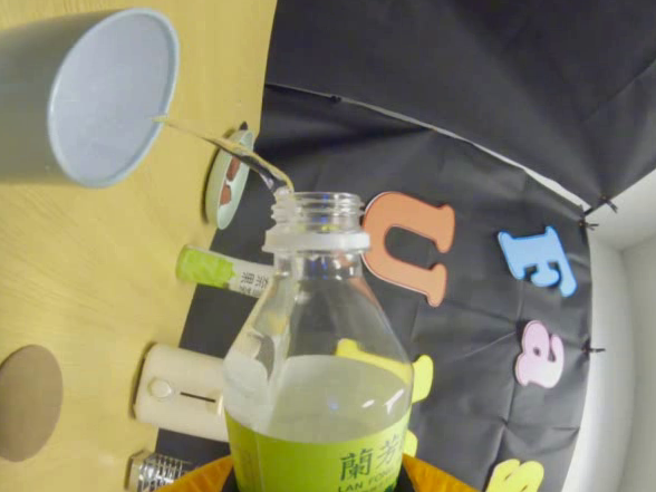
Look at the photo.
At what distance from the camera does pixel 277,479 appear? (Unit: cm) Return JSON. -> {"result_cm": 8.5}
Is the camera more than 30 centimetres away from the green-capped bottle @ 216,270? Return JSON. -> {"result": true}
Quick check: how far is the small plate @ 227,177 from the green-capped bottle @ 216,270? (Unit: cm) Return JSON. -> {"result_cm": 22.4}
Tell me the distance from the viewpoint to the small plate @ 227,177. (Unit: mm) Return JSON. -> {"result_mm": 726}
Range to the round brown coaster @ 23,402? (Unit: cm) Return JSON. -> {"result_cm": 20.0}
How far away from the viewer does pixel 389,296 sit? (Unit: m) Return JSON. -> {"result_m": 0.869}
